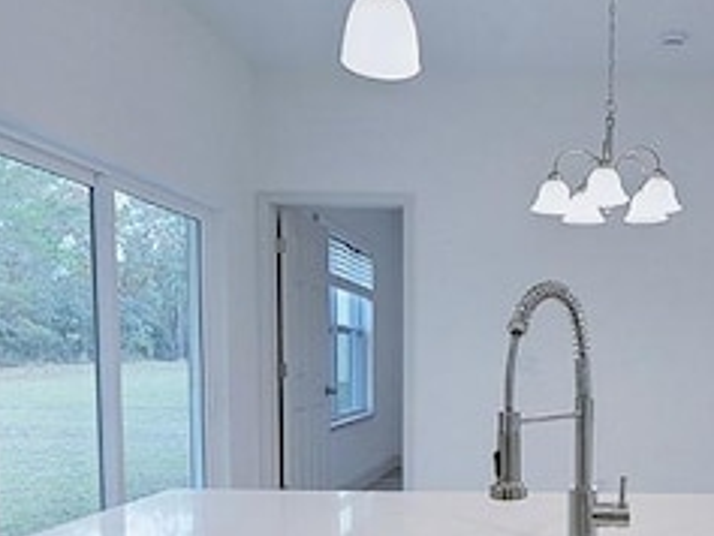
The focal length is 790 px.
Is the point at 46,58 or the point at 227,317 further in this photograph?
the point at 227,317

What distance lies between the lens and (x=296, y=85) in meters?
4.85

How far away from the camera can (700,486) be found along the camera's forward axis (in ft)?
13.3

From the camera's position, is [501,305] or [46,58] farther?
[501,305]

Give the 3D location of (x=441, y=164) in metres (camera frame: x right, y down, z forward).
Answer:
(0.51, -0.56, 4.60)

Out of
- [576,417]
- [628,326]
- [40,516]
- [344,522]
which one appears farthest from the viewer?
[628,326]

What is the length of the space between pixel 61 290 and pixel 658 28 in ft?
9.02

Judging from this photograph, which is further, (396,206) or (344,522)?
(396,206)

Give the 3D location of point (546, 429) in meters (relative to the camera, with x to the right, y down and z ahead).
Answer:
(1.07, 0.90, 4.32)

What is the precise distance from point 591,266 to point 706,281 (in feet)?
2.14

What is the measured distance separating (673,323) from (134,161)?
272 centimetres

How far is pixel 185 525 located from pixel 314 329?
3.85 metres

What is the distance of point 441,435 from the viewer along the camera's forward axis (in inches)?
176

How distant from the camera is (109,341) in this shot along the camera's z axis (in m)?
3.48

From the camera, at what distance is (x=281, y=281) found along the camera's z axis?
16.2 feet

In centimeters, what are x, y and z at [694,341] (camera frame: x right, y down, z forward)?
(188, 39, 416)

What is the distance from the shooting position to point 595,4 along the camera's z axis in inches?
140

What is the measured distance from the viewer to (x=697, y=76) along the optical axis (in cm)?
426

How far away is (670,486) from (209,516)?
3.31 meters

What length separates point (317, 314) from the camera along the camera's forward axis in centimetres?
544

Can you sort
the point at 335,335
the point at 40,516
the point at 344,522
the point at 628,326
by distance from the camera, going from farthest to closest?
the point at 335,335 → the point at 628,326 → the point at 40,516 → the point at 344,522

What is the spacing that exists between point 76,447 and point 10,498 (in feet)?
1.31

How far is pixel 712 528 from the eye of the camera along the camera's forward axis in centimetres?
129
